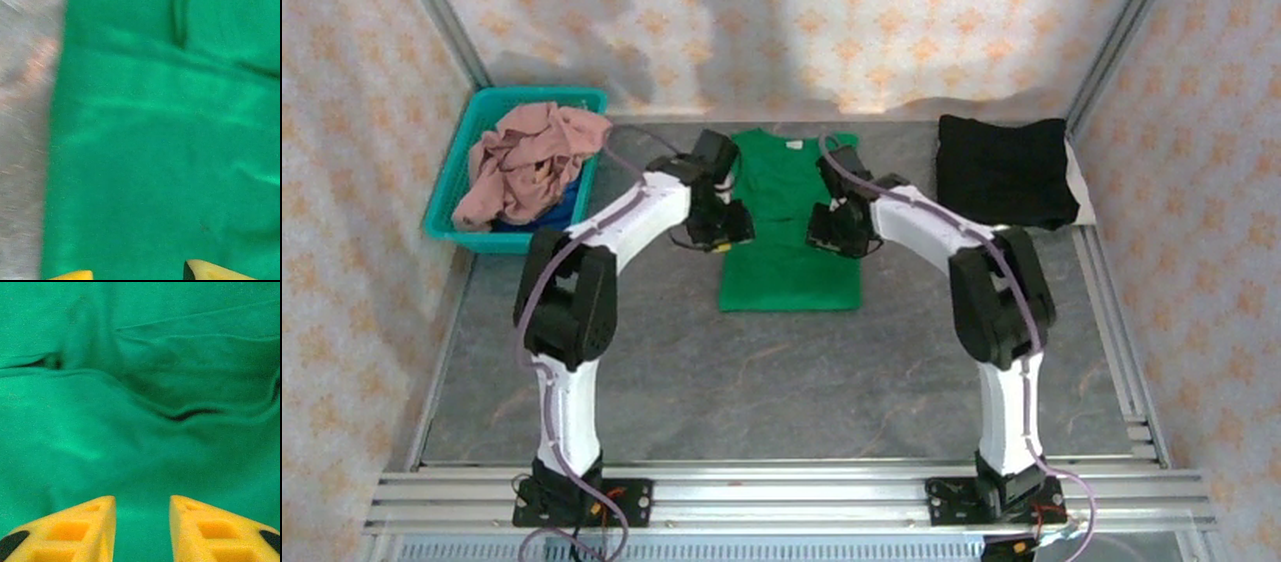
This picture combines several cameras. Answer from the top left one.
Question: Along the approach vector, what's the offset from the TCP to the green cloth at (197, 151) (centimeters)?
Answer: 6.7 centimeters from the fingertips.

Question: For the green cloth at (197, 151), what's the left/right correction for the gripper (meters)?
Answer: That's 0.030 meters to the right.

